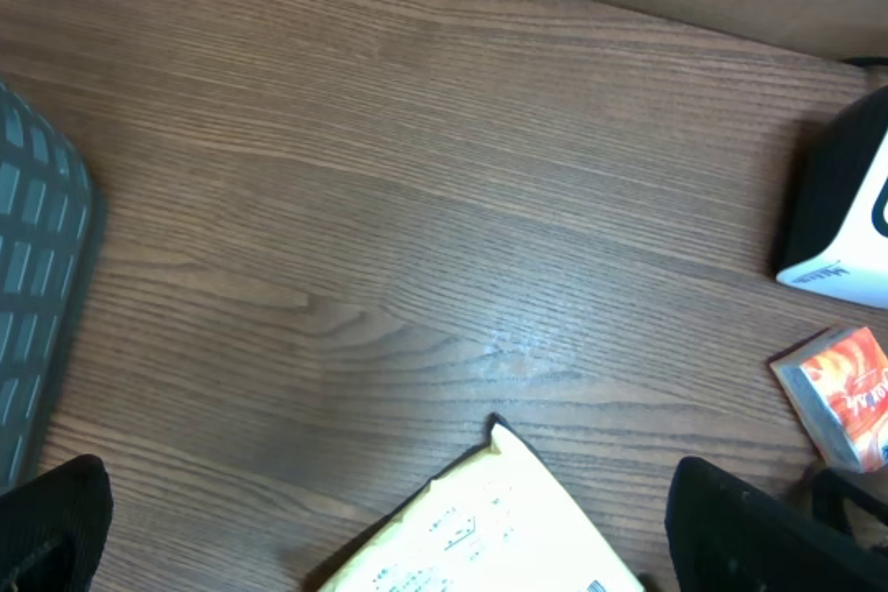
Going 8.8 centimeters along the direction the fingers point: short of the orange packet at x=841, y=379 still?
yes
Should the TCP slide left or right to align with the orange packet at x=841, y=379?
right
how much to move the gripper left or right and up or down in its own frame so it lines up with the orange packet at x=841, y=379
27.9 centimeters right / 11.3 centimeters down
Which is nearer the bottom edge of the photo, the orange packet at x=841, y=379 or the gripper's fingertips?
the gripper's fingertips
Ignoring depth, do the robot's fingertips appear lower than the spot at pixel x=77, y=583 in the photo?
no
